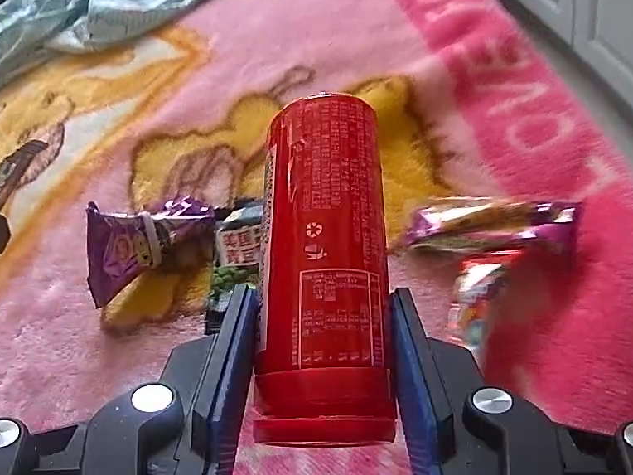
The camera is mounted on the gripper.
**Kindly provide the distance between the red can located at (321,245) and the pink-yellow wrapper located at (490,221).**
5.4 inches

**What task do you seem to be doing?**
Picking up a red canister

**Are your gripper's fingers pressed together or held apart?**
They are held apart, with an object between them.

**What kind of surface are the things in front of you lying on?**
They are on a soft, fuzzy pink blanket with yellow cartoon designs.

